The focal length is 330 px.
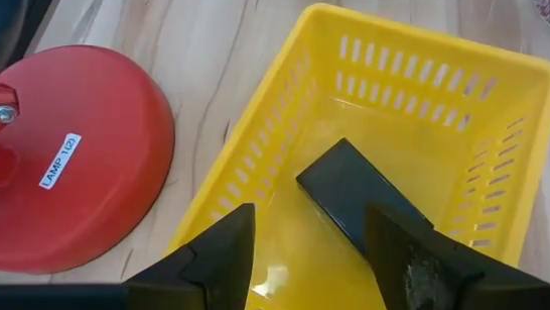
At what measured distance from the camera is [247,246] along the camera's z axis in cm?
9.0

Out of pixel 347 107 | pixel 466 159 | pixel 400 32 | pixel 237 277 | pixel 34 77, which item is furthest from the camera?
pixel 34 77

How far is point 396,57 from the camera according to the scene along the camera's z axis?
0.158 meters

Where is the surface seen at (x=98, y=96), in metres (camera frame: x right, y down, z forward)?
(-0.109, -0.036, 0.202)

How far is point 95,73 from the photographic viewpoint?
0.687 feet

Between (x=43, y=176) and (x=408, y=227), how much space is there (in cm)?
19.5

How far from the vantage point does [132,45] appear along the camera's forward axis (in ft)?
0.821

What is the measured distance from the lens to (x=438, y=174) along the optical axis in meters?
0.173

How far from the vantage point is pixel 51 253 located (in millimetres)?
175

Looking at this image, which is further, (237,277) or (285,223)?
(285,223)

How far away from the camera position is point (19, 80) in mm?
216

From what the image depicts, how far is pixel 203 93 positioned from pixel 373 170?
0.124 metres

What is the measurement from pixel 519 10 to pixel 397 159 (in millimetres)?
133

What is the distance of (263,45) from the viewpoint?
0.752ft

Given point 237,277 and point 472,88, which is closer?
point 237,277

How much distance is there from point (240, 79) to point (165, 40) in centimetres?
7.2

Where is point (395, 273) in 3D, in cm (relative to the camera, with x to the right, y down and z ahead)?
(3.1, 3.0, 8.2)

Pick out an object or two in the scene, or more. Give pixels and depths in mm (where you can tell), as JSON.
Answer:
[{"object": "yellow tray", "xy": [483, 105], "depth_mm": 153}, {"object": "flat black rectangular block", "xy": [362, 197]}]
